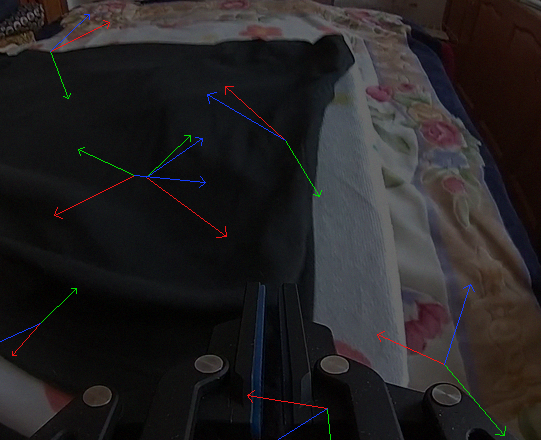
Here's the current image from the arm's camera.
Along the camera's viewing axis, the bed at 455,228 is 53.2 cm out.
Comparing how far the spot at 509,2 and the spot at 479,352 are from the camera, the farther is the spot at 509,2.
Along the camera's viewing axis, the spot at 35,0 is 103.8 cm out.
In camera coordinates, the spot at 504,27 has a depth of 114.1 cm.
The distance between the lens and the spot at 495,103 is 128.4 cm.
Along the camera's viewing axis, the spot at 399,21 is 120.9 cm out.
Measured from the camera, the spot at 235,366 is 7.8 cm away.
